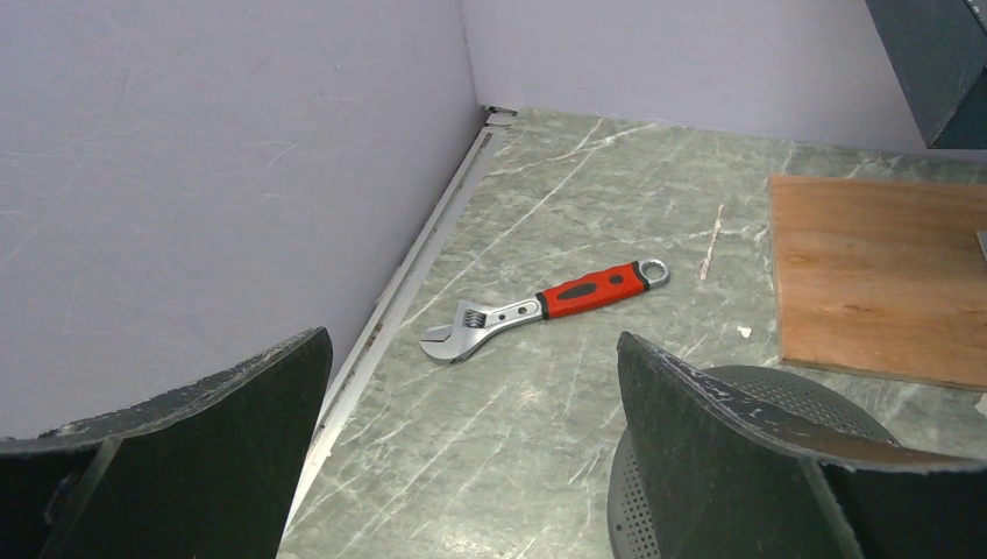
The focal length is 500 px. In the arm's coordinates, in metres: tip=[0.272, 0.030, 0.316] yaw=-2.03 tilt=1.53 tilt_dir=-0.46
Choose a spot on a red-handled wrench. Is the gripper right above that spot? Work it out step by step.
Red-handled wrench: at (451, 342)
Spot straight below the gripper: (534, 535)
Gap right in the image ~ -0.072 m
Gap up in the image ~ 0.168 m
Image right, in the arm's axes = (cos(yaw), sin(yaw)) = (cos(-2.03), sin(-2.03)) = (-0.443, -0.896)
Image up, in the arm's axes = (-sin(yaw), cos(yaw)) = (0.896, -0.443)
Move = gap right * image right + gap up * image up = -0.072 * (-0.443, -0.896) + 0.168 * (0.896, -0.443) = (0.182, -0.010) m
New position = tip + move = (0.272, 0.030) + (0.182, -0.010) = (0.454, 0.020) m
Distance to move = sqrt(0.182**2 + (-0.010)**2) = 0.182 m
Lined up (within 0.02 m)? 0.182 >= 0.02, so no
